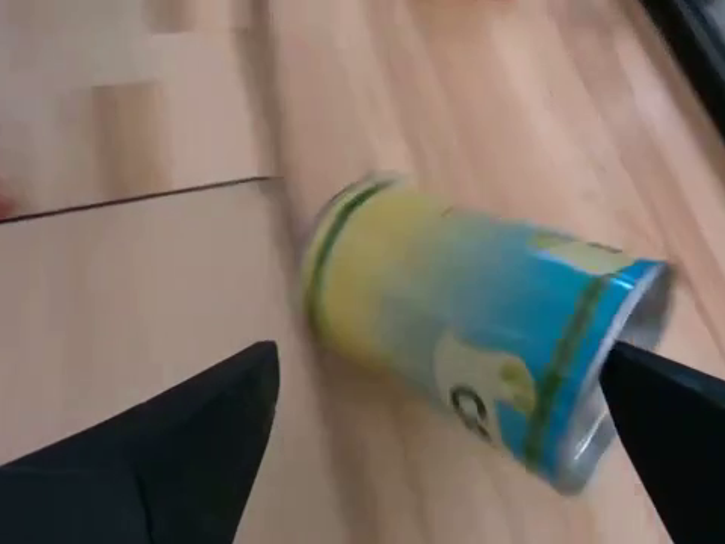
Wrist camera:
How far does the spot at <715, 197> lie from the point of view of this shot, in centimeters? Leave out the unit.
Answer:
25.2
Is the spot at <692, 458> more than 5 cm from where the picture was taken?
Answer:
Yes
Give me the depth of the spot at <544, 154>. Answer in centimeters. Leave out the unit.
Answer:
25.4
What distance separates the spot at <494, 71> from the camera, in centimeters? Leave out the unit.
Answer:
27.3
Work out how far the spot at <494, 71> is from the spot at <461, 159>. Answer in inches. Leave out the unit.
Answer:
2.6
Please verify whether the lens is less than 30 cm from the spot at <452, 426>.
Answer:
Yes
